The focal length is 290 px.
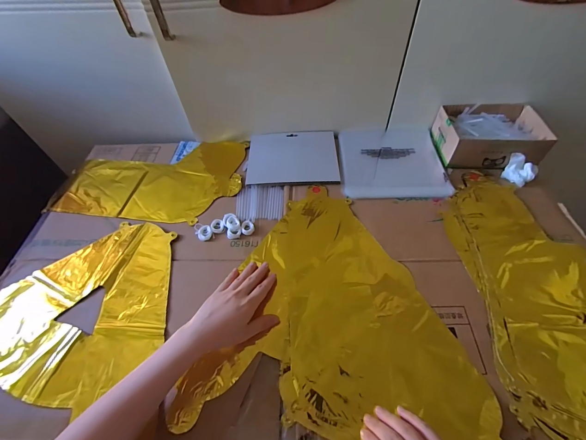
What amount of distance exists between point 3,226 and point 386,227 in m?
1.18

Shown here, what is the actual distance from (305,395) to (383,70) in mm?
655

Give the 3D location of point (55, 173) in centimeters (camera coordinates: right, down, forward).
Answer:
(-88.4, -17.5, 106.5)

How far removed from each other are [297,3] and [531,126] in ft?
1.75

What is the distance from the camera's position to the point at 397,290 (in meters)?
0.45

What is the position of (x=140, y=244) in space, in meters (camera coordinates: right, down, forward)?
(-0.273, 0.043, 0.512)

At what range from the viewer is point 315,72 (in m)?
0.66

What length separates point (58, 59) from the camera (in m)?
0.81

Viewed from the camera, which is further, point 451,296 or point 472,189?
point 472,189

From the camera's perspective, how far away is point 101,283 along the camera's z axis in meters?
0.47

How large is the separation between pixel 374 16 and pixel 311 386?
696mm

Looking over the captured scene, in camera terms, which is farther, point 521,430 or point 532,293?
point 532,293

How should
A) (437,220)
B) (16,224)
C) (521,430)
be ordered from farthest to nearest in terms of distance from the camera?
(16,224) > (437,220) > (521,430)

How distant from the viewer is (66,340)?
0.42 metres

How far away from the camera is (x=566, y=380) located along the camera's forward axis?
1.240 ft

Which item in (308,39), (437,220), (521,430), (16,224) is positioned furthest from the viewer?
(16,224)

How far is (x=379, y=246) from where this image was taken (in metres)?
0.49

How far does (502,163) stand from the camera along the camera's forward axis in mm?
584

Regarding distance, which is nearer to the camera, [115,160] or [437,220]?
[437,220]

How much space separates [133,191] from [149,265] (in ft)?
0.65

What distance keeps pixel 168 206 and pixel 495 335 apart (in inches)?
23.20

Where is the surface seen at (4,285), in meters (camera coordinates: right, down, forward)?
(-0.493, 0.113, 0.488)

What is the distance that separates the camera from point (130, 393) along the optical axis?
31.3 centimetres
